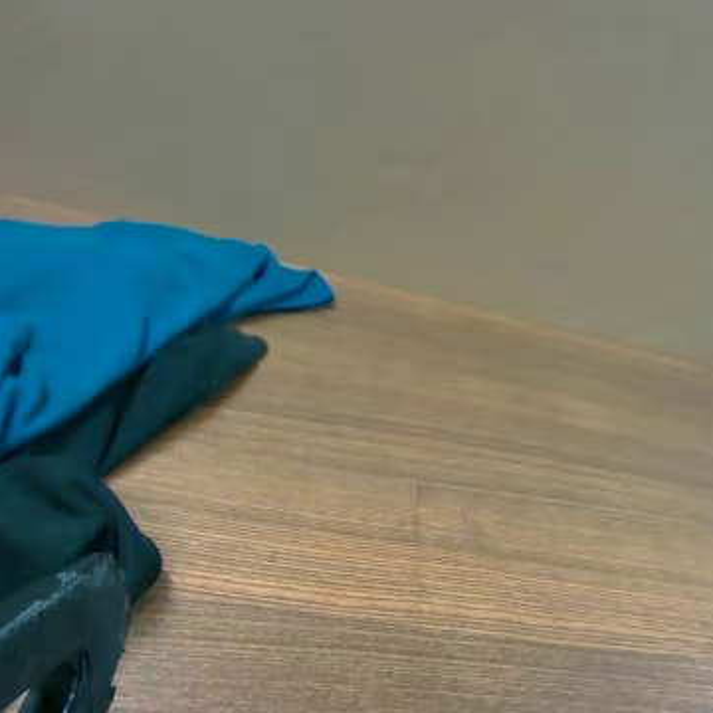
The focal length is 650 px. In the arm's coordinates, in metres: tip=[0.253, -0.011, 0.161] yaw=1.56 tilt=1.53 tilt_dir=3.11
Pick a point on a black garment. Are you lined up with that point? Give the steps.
Black garment: at (34, 513)
Spot straight below the gripper: below the image
Error right in the image ≈ -0.120 m
Error up in the image ≈ 0.121 m
Image right, in the arm's axes = (cos(yaw), sin(yaw)) = (cos(1.56), sin(1.56)) = (0.011, 1.000)
Image up, in the arm's axes = (-sin(yaw), cos(yaw)) = (-1.000, 0.011)
Move = error right × image right + error up × image up = -0.120 × (0.011, 1.000) + 0.121 × (-1.000, 0.011) = (-0.122, -0.119) m
Target = tip + move = (0.253, -0.011) + (-0.122, -0.119) = (0.131, -0.130) m
Length of the move = √((-0.122)² + (-0.119)²) = 0.170 m
Lined up (within 0.02 m)? 0.170 ≥ 0.02, so no
